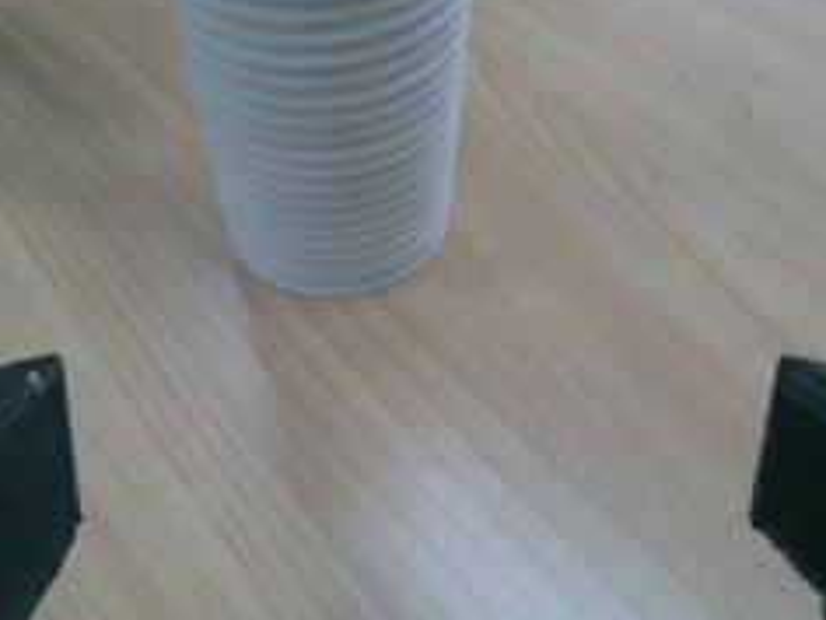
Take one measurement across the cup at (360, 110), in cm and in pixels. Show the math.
True span ≈ 6.6 cm
Opposite edges: (197, 110), (456, 110)
Span in the image = 456 - 197 = 259 px
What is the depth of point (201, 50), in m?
0.176
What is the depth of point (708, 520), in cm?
18.5
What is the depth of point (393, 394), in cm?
21.0
